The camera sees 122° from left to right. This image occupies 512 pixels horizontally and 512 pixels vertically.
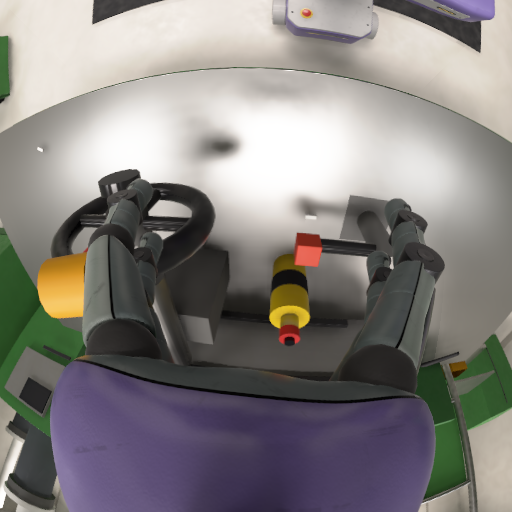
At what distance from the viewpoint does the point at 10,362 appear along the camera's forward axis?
1124mm

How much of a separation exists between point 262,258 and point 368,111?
351 mm

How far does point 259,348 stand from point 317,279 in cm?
21.0

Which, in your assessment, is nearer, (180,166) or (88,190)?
(180,166)

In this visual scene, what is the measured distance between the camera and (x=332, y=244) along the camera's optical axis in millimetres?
342

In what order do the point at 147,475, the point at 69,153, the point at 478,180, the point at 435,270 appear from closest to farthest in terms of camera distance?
the point at 147,475
the point at 435,270
the point at 478,180
the point at 69,153

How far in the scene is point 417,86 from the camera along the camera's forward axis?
2.666ft

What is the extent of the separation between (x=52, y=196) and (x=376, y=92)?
0.740m

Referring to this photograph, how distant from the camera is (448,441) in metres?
0.723

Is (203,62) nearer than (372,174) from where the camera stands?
No

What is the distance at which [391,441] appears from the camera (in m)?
0.025

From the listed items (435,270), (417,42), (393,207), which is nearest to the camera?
(435,270)

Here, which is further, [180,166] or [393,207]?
[180,166]

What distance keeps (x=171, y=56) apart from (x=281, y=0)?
60.0cm

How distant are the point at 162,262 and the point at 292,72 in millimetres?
326

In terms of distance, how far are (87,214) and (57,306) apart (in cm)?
15.5

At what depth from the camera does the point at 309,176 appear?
38.8 centimetres

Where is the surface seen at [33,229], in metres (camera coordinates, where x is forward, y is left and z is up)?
(0.524, 0.702, 0.084)

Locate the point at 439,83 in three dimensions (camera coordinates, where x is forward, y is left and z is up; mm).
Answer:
(764, -967, 909)

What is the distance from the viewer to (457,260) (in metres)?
0.453

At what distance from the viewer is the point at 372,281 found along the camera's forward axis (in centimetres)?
12.3

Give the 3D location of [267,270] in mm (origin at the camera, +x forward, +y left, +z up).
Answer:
(526, -25, -32)

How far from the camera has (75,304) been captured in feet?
0.458
